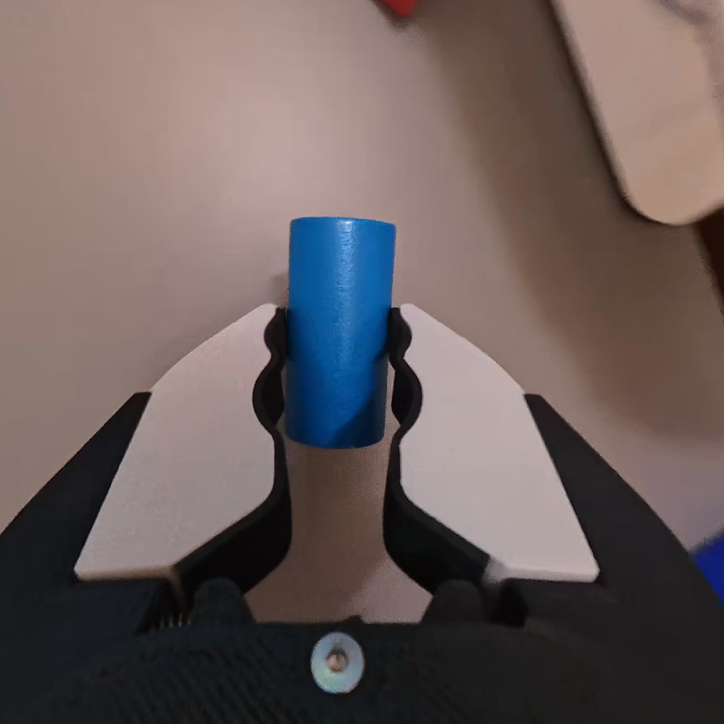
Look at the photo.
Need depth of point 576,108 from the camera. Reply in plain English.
Approximately 20.5 cm.
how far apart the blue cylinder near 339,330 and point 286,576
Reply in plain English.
Estimated: 14.4 cm.
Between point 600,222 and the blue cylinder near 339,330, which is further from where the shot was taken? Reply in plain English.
That would be point 600,222.
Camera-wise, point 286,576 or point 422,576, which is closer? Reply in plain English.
Point 422,576, by the look of it.
